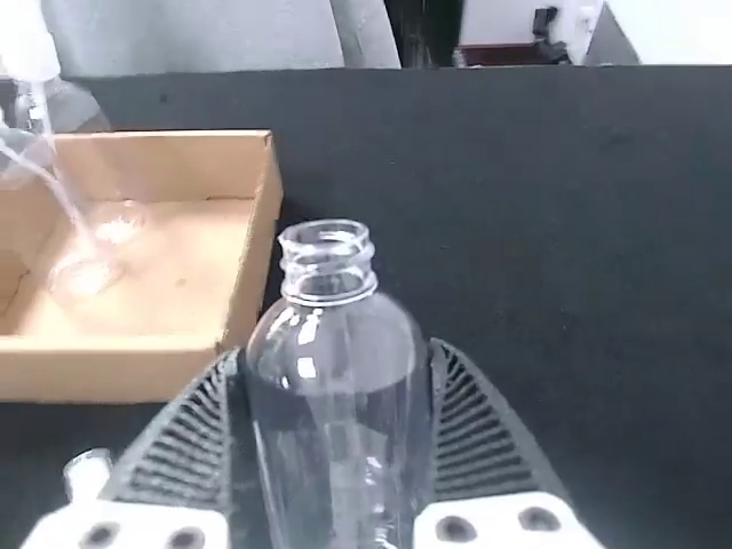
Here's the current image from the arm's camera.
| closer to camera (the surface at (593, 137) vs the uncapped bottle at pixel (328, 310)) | the uncapped bottle at pixel (328, 310) |
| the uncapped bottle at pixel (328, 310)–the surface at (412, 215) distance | 21.1cm |
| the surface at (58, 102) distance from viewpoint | 25.9cm |
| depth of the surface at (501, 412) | 9.6cm |
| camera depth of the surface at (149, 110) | 40.1cm |
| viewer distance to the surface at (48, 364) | 23.0cm |
